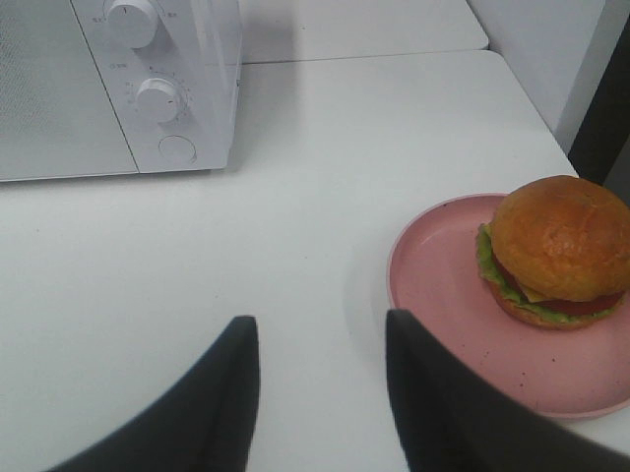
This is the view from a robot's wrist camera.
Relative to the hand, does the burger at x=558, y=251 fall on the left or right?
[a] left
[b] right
b
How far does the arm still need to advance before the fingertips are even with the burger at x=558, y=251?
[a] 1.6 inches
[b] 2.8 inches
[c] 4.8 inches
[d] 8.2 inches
d
